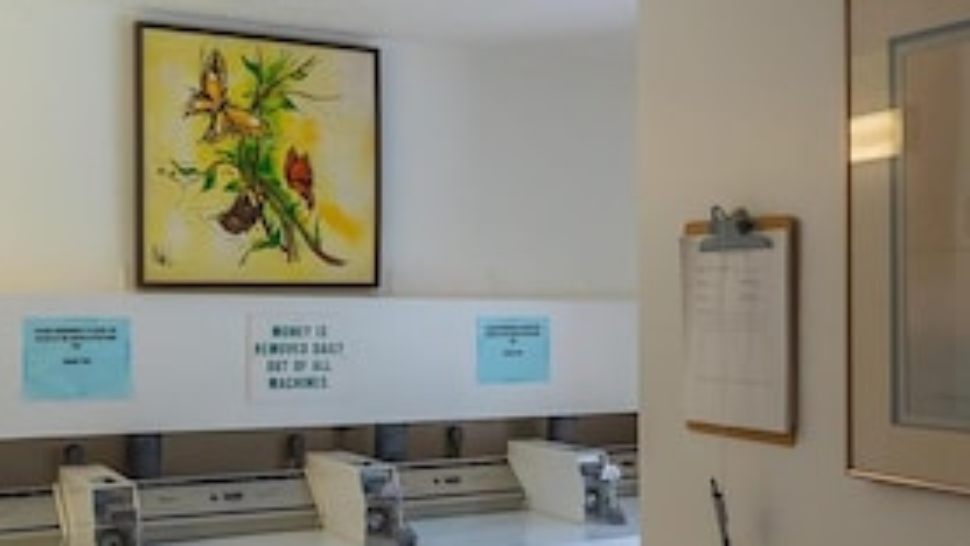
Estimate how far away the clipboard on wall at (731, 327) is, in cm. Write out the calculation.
Endpoints: (739, 207), (737, 438)
Real span: about 33.4 cm
Span in pixels = sqrt((739 - 737)^2 + (438 - 207)^2) = 231 px
Focal length: about 1200 px
Depth = focal length * real span / span in pixels = 1200 * 33.4 / 231 = 173.5 cm
